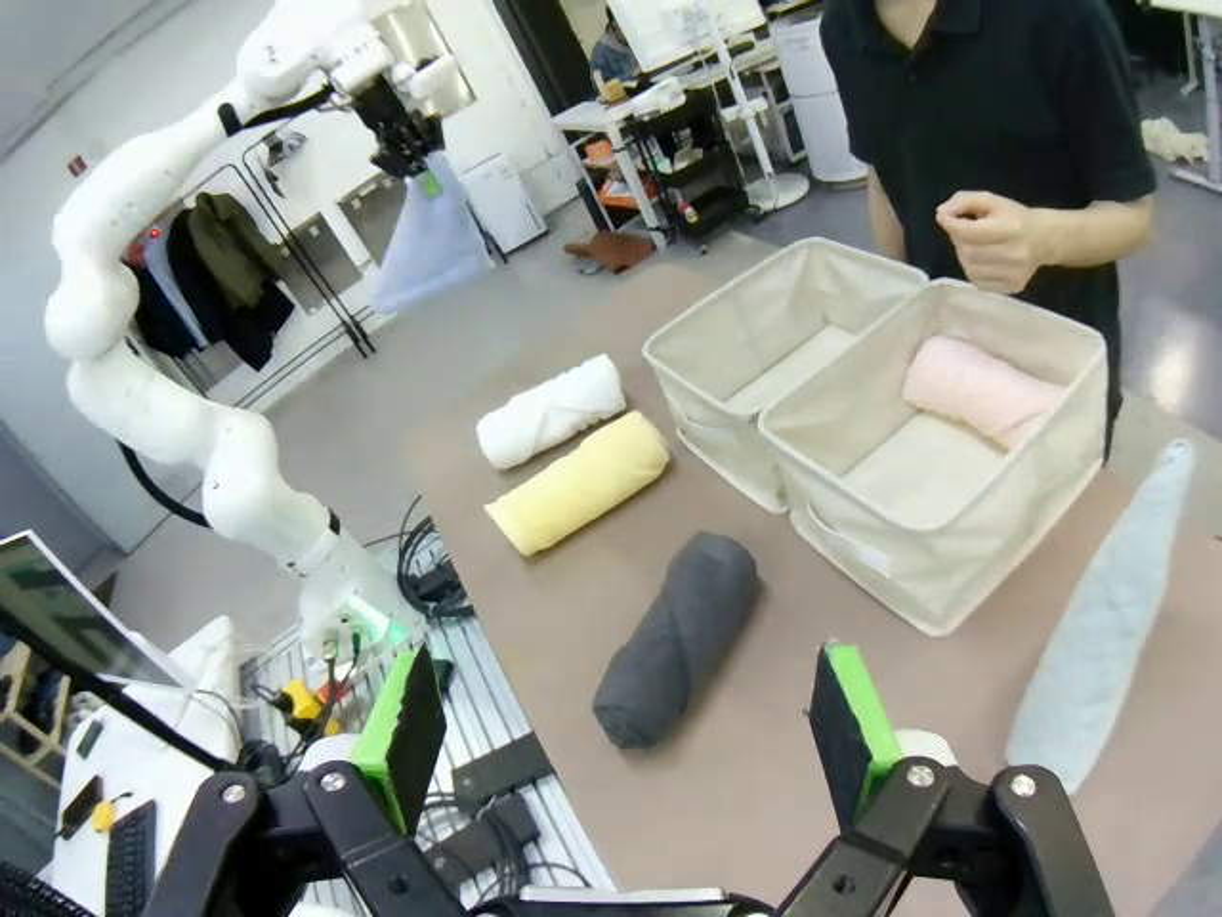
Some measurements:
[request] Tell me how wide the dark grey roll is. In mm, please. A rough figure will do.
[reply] Looks like 75 millimeters.
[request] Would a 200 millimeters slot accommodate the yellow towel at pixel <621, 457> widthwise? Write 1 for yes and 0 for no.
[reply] 1
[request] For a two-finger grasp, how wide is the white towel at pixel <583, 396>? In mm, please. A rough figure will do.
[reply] Close to 82 millimeters.
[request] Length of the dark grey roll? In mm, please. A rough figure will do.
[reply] Roughly 208 millimeters at its longest.
